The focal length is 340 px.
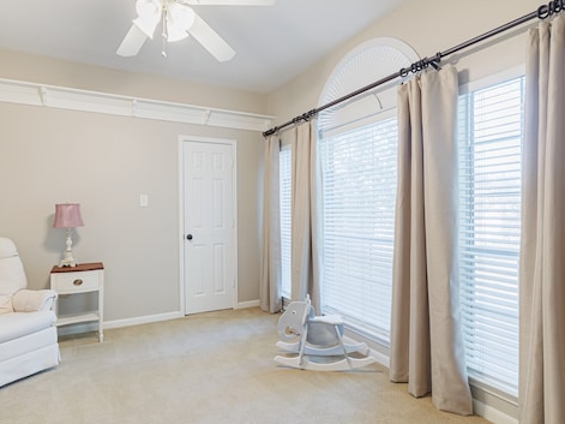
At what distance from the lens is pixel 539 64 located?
175cm

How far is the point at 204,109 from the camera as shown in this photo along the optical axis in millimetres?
3817

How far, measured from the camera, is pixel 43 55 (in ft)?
9.99

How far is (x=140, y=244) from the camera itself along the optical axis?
3.54 m

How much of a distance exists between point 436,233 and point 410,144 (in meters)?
0.63

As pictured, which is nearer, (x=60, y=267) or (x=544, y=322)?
(x=544, y=322)

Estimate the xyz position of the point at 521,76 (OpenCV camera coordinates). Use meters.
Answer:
(1.25, -0.72, 1.95)

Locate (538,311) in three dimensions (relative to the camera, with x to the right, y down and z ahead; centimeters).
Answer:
(116, 46, 168)

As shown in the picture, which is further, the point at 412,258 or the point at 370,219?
the point at 370,219

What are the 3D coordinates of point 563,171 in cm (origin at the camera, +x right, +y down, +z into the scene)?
(126, -18, 167)

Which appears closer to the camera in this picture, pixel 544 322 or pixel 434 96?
pixel 544 322

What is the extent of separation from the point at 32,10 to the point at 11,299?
2.25 m

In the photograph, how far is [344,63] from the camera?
311 cm

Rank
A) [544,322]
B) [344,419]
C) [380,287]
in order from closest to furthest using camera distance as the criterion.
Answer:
[544,322]
[344,419]
[380,287]

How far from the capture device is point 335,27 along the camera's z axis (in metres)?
2.85

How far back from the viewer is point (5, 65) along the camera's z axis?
289 centimetres

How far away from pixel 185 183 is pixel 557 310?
3293mm

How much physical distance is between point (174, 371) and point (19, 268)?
161 centimetres

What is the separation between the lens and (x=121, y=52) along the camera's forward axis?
2.33 m

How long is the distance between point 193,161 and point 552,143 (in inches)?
125

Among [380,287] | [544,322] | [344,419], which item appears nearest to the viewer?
[544,322]

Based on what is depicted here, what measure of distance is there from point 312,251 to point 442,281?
4.59ft

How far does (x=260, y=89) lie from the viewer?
4.24m
